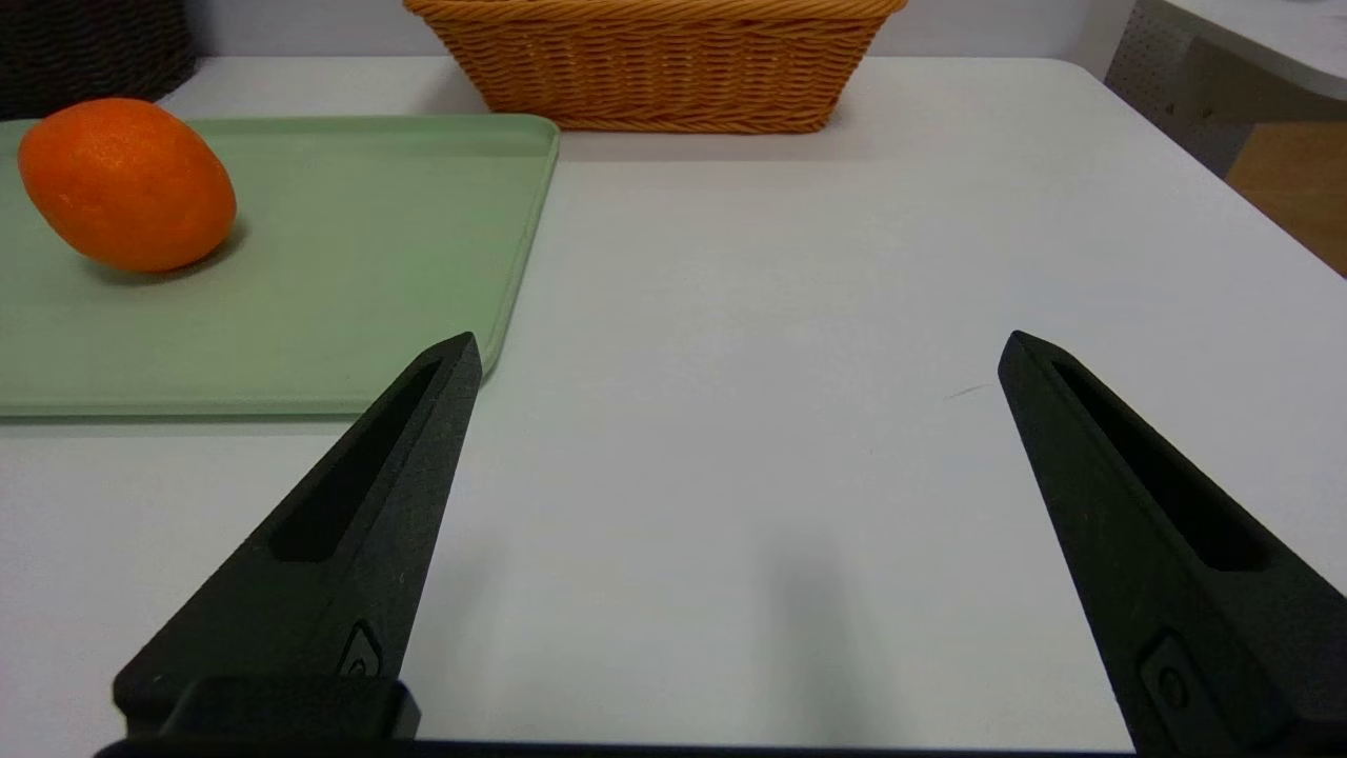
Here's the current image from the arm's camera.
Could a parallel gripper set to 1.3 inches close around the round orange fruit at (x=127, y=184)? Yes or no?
no
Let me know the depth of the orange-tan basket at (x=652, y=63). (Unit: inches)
The depth is 16.1 inches.
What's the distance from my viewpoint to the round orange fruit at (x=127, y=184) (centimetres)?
28.9 centimetres from the camera.
